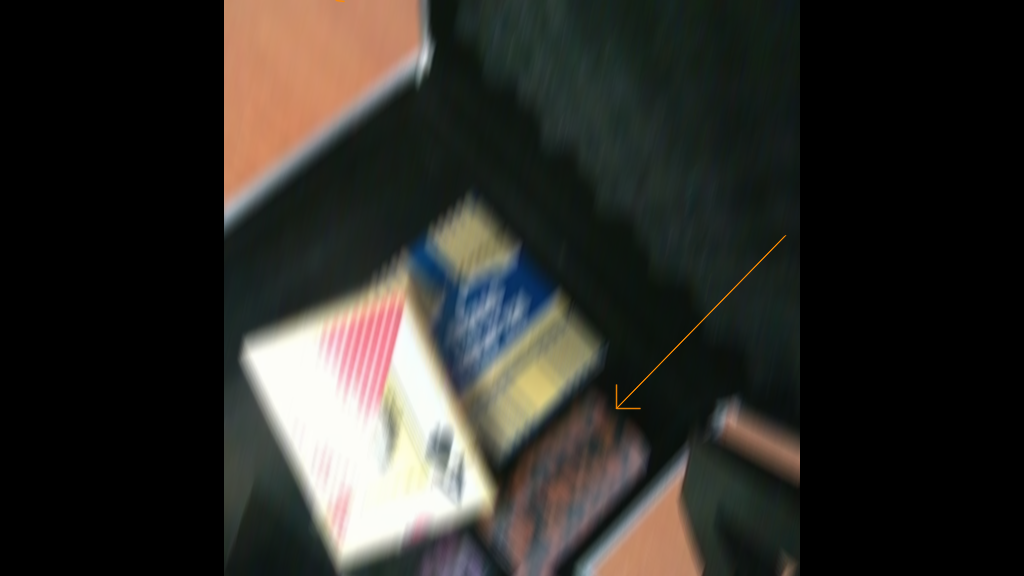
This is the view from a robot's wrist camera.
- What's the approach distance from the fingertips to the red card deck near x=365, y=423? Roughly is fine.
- about 2 inches
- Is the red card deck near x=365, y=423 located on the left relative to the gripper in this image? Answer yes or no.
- yes
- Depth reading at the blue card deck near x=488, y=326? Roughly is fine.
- about 8 inches
